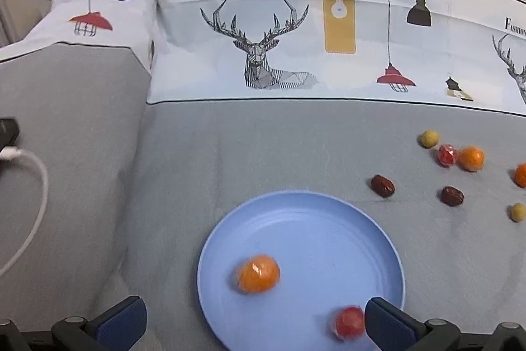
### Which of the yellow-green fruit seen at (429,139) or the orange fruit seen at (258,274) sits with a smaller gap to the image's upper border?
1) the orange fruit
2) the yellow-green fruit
2) the yellow-green fruit

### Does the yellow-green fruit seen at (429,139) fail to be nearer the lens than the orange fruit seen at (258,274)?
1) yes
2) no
1) yes

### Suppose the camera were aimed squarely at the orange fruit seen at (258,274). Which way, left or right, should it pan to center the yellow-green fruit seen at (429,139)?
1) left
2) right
2) right

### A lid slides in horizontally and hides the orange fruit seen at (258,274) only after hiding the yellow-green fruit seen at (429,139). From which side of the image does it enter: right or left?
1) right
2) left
1) right

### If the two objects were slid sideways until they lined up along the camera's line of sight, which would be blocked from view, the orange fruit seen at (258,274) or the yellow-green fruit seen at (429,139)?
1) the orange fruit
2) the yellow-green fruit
2) the yellow-green fruit

